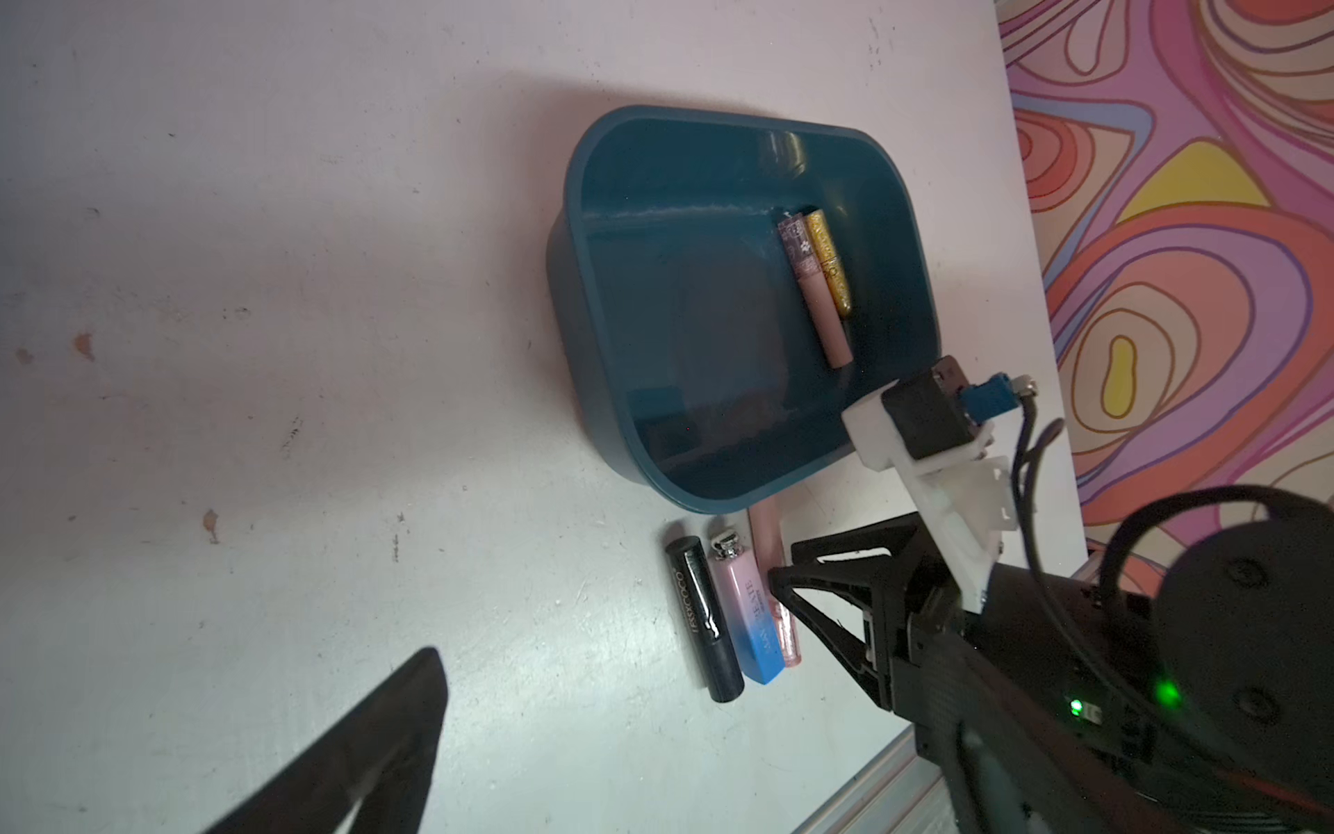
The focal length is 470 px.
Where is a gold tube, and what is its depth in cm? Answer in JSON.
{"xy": [832, 258], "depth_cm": 32.7}
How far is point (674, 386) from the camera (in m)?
0.26
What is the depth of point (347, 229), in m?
0.19
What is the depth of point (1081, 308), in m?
0.60
